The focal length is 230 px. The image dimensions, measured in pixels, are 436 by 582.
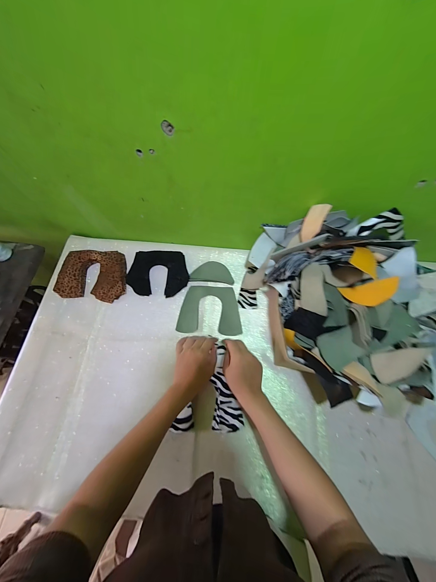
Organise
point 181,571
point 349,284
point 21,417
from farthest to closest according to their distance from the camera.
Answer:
point 21,417 > point 349,284 > point 181,571

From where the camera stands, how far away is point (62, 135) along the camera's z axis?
38.0 centimetres

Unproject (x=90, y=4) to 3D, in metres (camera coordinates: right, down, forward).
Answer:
(-0.138, -0.313, 0.229)

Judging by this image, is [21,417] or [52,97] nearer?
[52,97]

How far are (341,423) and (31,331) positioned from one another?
741mm

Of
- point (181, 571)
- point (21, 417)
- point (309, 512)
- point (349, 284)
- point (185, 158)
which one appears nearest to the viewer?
point (181, 571)

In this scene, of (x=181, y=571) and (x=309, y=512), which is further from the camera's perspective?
(x=309, y=512)

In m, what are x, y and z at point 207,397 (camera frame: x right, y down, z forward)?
(-0.023, 0.232, 0.518)

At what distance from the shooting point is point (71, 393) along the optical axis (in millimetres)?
529

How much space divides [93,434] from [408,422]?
0.673m

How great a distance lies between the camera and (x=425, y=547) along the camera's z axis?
43.3 centimetres

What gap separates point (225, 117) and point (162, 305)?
16.93 inches

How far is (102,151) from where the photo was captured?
0.403 meters

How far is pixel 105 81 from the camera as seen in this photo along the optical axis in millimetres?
297

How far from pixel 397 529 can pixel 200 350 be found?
48.4cm

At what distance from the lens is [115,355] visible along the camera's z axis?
1.813ft

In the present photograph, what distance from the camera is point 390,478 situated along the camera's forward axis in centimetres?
47.1

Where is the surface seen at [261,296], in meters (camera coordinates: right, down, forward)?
(0.116, 0.011, 0.600)

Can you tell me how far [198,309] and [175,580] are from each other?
0.431 meters

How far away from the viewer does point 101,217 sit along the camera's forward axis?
1.968 ft

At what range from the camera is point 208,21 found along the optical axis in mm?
237

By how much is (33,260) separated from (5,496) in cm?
53.1

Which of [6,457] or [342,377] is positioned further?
[6,457]
